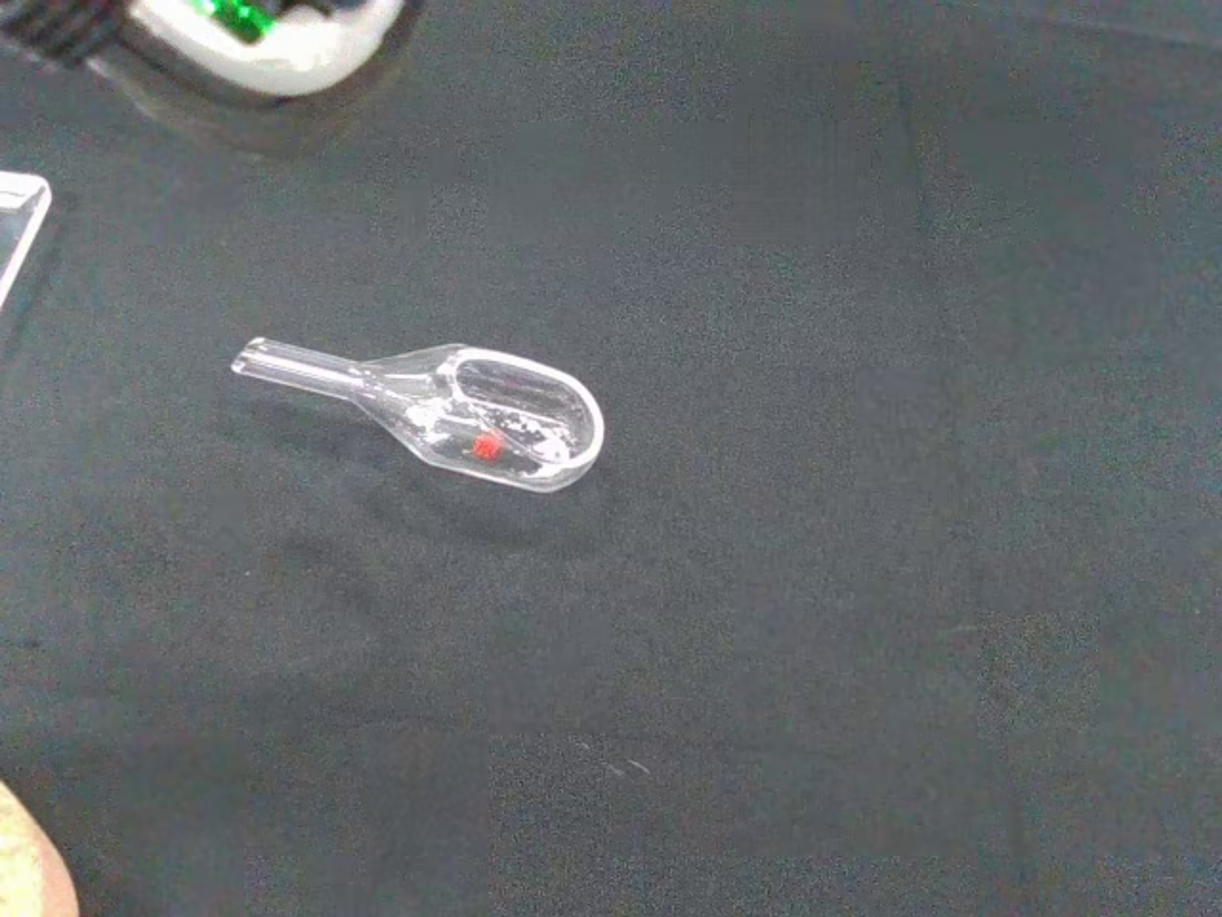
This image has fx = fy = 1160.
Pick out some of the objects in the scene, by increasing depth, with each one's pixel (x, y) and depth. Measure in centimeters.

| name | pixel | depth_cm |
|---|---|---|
| small red object | [487, 447] | 33.8 |
| clear plastic scoop | [491, 415] | 34.0 |
| clear plastic tray | [25, 199] | 37.4 |

